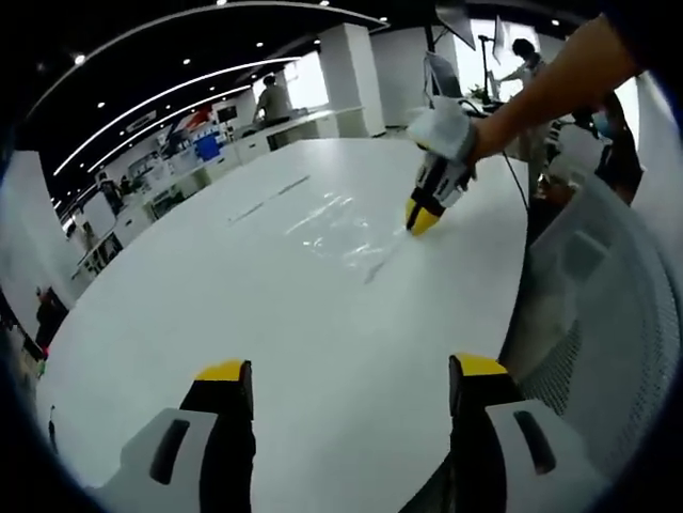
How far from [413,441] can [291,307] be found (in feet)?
0.698

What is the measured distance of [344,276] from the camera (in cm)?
30.8

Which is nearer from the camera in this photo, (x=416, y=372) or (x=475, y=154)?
(x=416, y=372)

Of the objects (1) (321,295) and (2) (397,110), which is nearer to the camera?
(1) (321,295)

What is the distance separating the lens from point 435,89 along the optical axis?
0.763m

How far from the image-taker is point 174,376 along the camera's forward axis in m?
0.211

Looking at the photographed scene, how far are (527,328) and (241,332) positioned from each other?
358 millimetres

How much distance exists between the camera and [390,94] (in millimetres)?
3765

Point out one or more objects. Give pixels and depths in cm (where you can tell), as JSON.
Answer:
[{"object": "clear resealable bag", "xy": [347, 229]}, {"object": "white table", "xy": [213, 299], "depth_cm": 31.5}]

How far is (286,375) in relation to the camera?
0.689ft

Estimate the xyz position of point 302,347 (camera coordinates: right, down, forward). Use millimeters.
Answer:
(-51, 99, 234)

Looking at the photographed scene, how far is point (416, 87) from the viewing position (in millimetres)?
3321

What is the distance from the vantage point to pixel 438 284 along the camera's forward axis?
266mm

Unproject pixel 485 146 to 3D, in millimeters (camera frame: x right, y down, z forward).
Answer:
(183, -149, 236)

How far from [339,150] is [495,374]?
35.58 inches

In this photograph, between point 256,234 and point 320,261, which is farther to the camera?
point 256,234

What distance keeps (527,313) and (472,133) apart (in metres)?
0.238

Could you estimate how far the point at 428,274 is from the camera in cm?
28.2
